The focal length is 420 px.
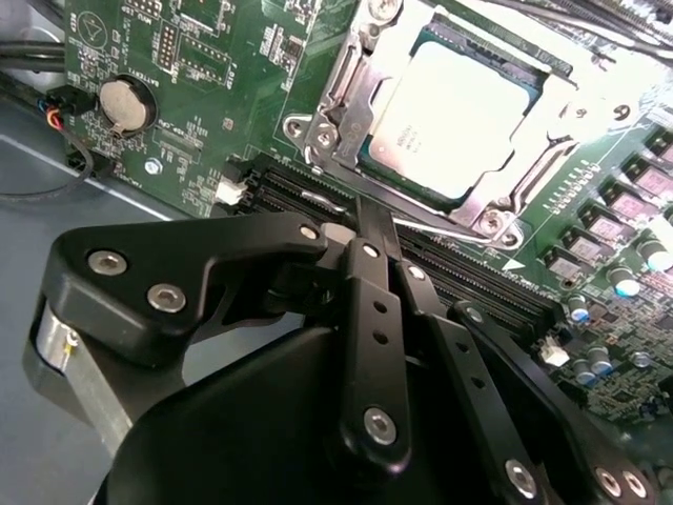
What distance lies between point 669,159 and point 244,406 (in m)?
0.147

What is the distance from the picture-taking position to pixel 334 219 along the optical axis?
0.566 feet

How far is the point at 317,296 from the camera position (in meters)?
0.116

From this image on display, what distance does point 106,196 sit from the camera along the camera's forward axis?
18.6 centimetres

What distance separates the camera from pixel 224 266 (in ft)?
0.303

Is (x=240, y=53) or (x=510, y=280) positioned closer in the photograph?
(x=240, y=53)

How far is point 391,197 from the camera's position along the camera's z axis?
0.165 metres

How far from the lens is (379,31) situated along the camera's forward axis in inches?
5.15

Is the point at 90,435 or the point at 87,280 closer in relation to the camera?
the point at 87,280

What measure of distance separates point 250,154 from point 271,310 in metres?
0.081

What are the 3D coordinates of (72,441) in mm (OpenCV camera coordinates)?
(-74, 54, 115)

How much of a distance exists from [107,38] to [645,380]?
0.271 m

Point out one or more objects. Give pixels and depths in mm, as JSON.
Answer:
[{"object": "cpu", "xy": [453, 110], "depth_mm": 136}]

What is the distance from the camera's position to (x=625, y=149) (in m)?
0.138

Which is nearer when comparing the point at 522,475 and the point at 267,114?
the point at 522,475

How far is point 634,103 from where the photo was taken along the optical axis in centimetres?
12.9

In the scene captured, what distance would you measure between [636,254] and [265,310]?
141 mm

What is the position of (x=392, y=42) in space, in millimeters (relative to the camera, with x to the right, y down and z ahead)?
(18, -65, 130)
